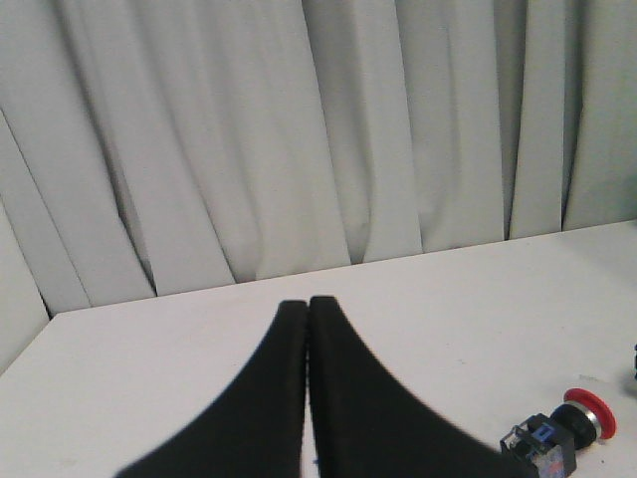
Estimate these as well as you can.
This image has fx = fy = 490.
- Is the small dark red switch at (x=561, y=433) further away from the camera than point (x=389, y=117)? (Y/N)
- N
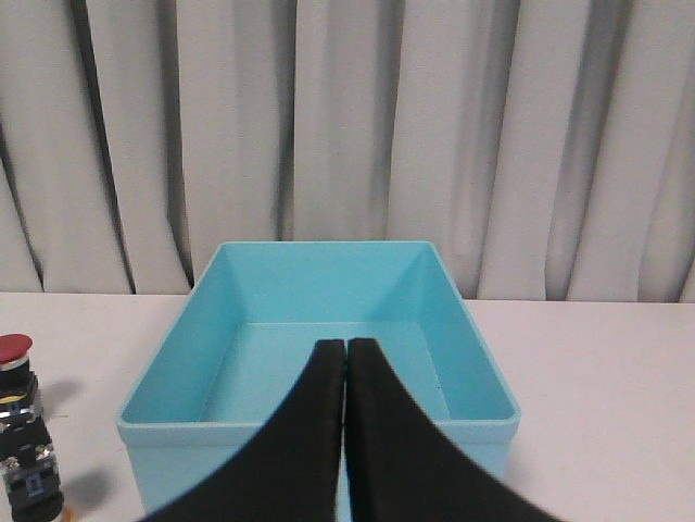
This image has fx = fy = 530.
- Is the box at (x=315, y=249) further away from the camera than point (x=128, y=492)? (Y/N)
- Y
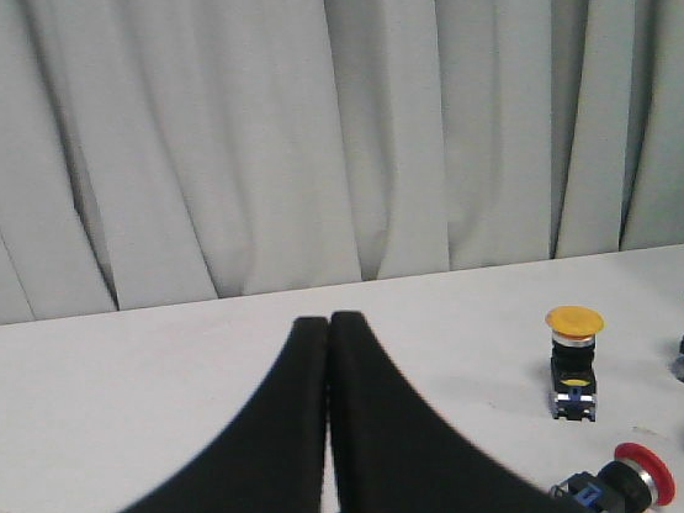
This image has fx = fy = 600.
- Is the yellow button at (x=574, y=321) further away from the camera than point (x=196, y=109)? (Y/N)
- N
